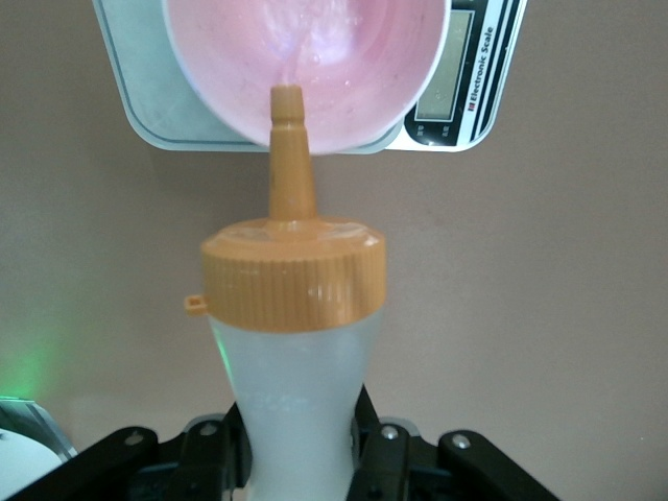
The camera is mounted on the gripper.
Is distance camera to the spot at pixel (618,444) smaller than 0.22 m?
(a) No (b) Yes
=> (a) No
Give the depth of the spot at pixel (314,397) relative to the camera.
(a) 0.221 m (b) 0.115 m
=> (b) 0.115 m
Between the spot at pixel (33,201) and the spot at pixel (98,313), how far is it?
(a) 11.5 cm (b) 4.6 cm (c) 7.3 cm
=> (a) 11.5 cm
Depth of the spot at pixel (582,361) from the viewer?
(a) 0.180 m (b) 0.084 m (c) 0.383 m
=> (c) 0.383 m
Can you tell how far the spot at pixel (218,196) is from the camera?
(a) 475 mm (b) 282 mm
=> (b) 282 mm
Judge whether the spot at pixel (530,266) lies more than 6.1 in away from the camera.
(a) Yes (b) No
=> (a) Yes
